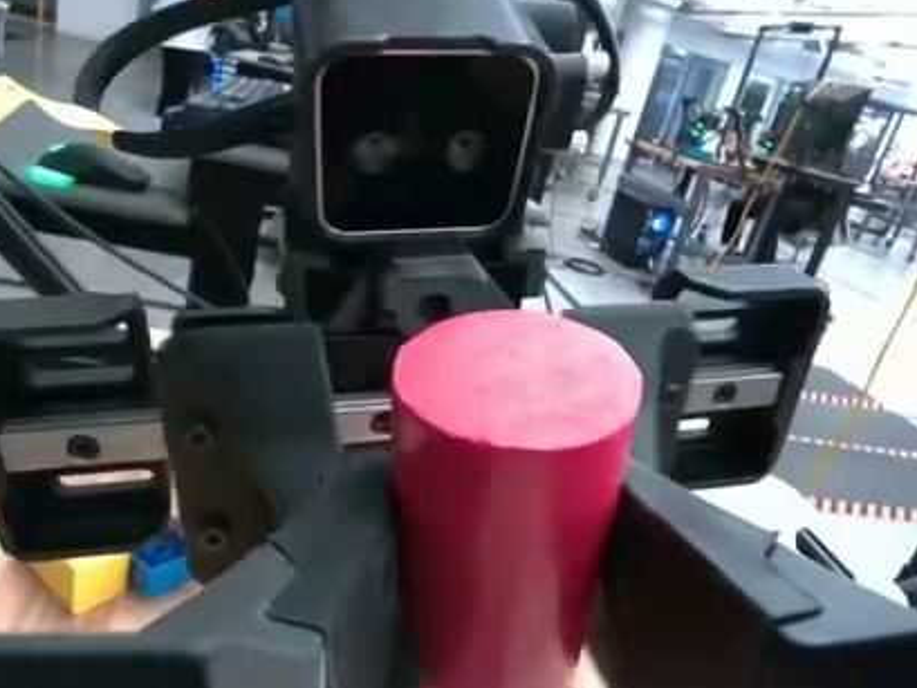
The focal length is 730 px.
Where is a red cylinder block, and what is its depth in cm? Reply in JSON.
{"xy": [516, 388], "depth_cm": 8.3}
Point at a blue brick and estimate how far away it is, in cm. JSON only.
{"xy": [162, 577], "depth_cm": 38.9}
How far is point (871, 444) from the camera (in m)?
3.383
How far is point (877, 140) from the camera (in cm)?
456.9
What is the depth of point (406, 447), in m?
0.083
